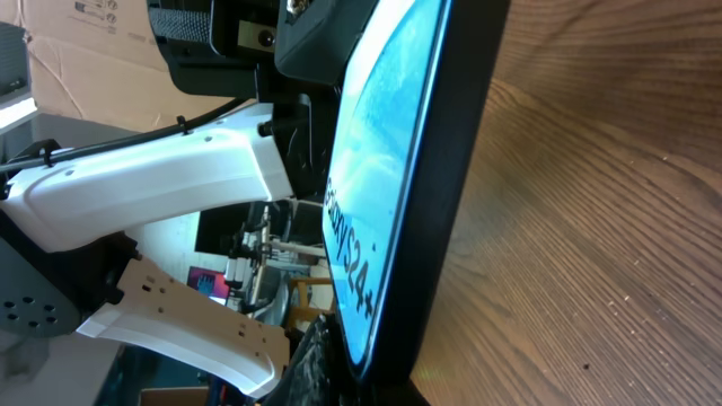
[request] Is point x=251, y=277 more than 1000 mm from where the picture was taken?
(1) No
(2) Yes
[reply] (2) Yes
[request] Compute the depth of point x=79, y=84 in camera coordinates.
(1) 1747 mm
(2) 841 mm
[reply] (2) 841 mm
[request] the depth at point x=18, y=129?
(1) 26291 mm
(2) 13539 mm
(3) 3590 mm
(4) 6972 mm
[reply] (3) 3590 mm
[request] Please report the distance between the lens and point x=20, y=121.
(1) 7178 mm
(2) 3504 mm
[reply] (2) 3504 mm
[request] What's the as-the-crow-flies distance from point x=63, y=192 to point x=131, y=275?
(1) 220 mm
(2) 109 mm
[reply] (2) 109 mm
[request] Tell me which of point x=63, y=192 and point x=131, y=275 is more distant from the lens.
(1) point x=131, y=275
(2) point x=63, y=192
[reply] (1) point x=131, y=275
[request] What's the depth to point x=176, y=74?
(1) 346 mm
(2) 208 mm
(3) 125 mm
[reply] (2) 208 mm
